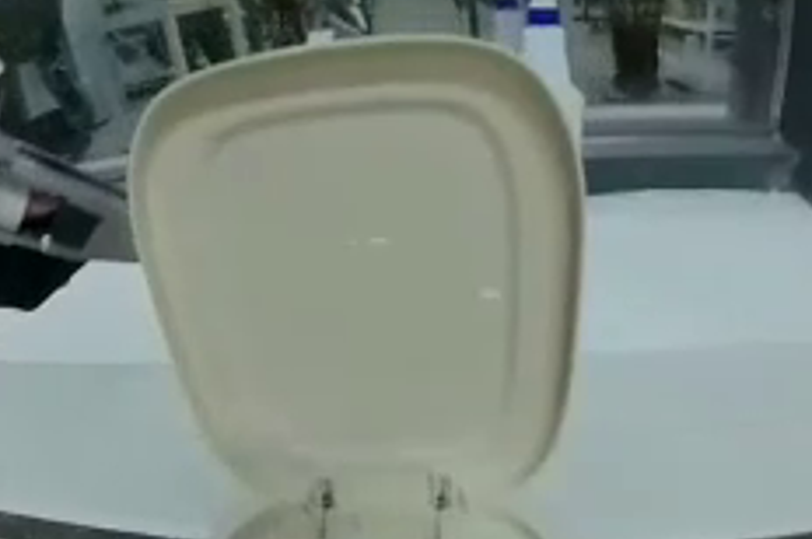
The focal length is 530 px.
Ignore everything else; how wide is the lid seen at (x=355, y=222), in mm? 187 mm
